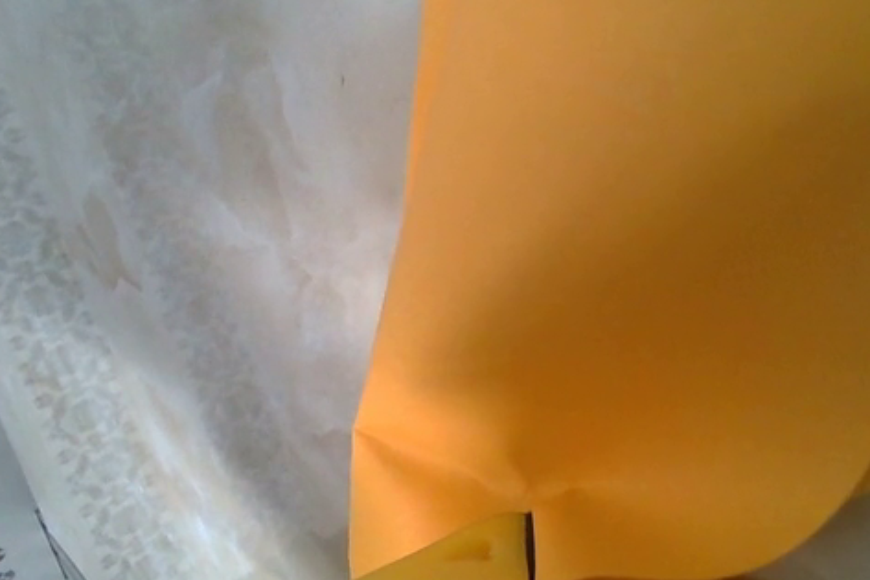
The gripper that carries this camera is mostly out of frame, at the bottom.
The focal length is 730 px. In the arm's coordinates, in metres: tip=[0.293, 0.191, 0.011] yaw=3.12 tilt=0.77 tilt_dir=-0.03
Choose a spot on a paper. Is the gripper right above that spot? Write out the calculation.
Paper: at (738, 199)
Going straight down, the gripper lands at: (554, 542)
Error right in the image ≈ 0.021 m
Error up in the image ≈ 0.052 m
Image right, in the arm's axes = (cos(yaw), sin(yaw)) = (cos(3.12), sin(3.12)) = (-1.000, 0.022)
Image up, in the arm's axes = (-sin(yaw), cos(yaw)) = (-0.022, -1.000)
Move = error right × image right + error up × image up = 0.021 × (-1.000, 0.022) + 0.052 × (-0.022, -1.000) = (-0.022, -0.052) m
New position = tip + move = (0.293, 0.191) + (-0.022, -0.052) = (0.271, 0.139) m
Length of the move = √((-0.022)² + (-0.052)²) = 0.056 m
Lined up (within 0.02 m)? 0.056 ≥ 0.02, so no
